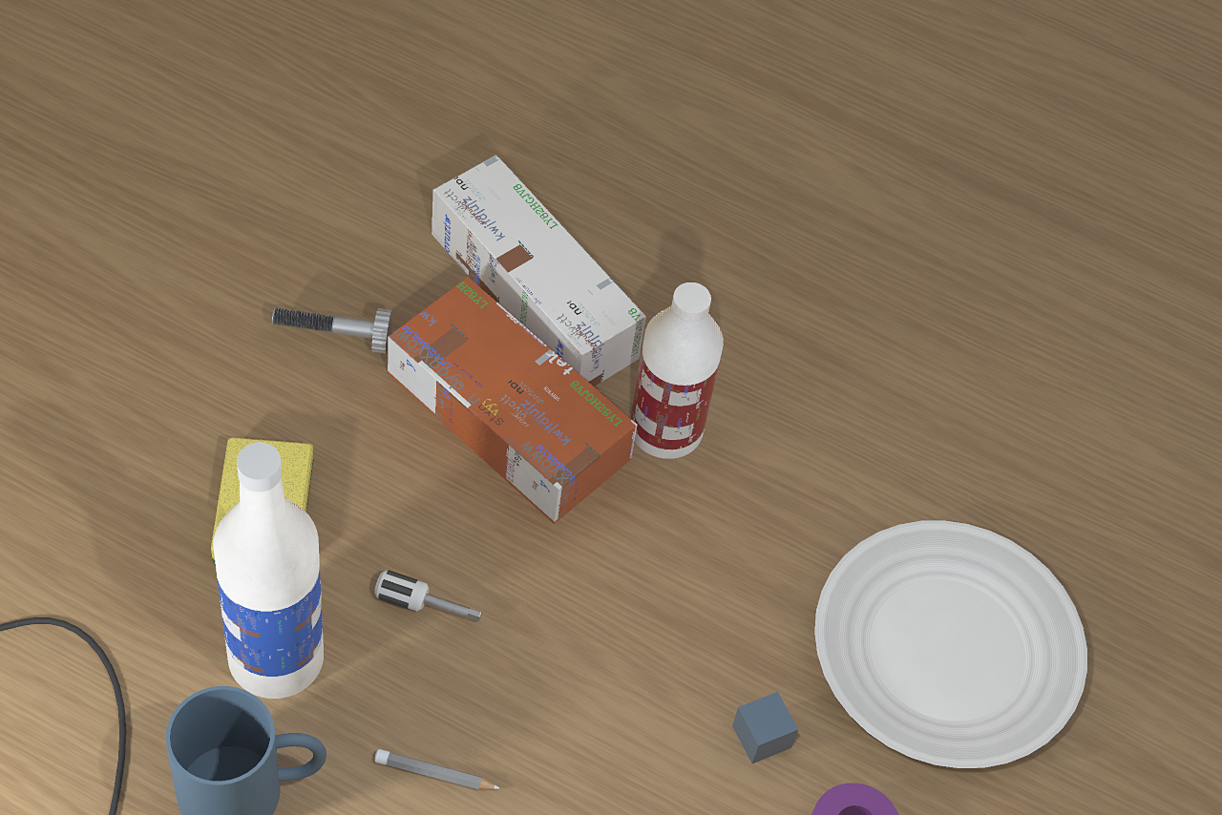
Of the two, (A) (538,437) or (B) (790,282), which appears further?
(B) (790,282)

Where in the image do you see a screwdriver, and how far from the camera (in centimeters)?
[416,595], 181.9 centimeters

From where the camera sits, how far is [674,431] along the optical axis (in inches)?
74.81

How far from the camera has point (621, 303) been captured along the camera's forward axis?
6.360 ft

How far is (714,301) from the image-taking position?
2.03 metres

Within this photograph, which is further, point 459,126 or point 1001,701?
point 459,126

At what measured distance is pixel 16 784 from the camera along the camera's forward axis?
5.674 ft

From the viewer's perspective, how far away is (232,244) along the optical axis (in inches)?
79.47

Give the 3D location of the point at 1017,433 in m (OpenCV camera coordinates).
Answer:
(0.356, 0.023, 1.982)

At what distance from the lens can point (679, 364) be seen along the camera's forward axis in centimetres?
182.0

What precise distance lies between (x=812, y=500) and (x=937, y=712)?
216 mm

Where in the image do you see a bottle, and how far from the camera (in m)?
(269, 582), 1.628 m

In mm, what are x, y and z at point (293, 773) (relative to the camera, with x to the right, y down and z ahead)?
(-242, 279, 1722)

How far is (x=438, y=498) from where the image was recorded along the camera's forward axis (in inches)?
74.67

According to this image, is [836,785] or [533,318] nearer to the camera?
[836,785]

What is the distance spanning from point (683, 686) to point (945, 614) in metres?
0.23

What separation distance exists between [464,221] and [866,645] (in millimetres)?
505

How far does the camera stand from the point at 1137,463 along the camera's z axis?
197.6 cm

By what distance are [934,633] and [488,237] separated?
51.1 centimetres
